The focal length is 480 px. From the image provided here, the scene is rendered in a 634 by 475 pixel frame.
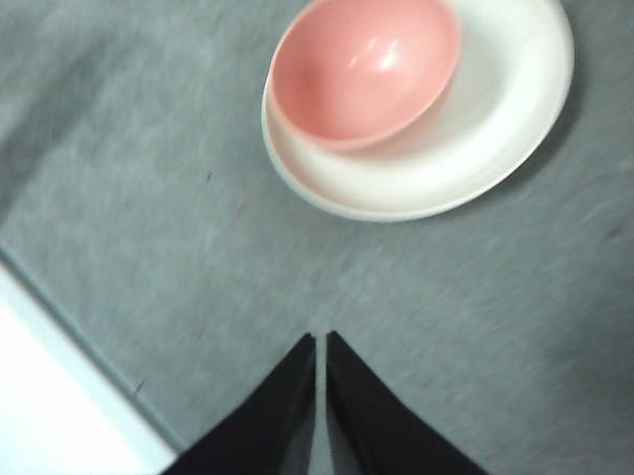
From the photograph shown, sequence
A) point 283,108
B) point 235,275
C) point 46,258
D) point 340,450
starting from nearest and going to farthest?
point 340,450 < point 283,108 < point 235,275 < point 46,258

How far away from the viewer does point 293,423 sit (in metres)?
0.083

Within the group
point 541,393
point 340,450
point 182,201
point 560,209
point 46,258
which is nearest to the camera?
point 340,450

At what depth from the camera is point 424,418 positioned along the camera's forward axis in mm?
270

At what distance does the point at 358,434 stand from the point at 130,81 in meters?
0.444

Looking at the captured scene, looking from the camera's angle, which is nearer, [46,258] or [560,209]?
[560,209]

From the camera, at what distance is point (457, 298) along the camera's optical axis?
285 millimetres

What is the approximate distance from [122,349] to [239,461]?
1.028 feet

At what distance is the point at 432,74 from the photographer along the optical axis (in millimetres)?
314

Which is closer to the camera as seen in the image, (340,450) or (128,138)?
(340,450)

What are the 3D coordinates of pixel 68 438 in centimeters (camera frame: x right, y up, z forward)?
(-17.6, -14.2, 34.0)

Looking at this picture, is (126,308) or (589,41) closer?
(589,41)

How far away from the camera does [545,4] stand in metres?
0.298

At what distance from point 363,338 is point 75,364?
0.221 meters

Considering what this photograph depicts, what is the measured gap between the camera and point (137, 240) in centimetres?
38.0

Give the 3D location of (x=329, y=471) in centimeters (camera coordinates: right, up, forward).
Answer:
(0.7, -13.5, 27.7)

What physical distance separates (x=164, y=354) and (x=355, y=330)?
0.455 feet

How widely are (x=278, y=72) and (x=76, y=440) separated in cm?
29.0

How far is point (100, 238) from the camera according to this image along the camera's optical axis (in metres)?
0.393

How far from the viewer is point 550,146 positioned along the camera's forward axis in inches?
11.68

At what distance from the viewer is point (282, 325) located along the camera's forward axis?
31.7 centimetres

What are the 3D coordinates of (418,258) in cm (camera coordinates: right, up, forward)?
(6.4, -1.3, 30.1)

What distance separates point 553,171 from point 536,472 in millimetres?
170
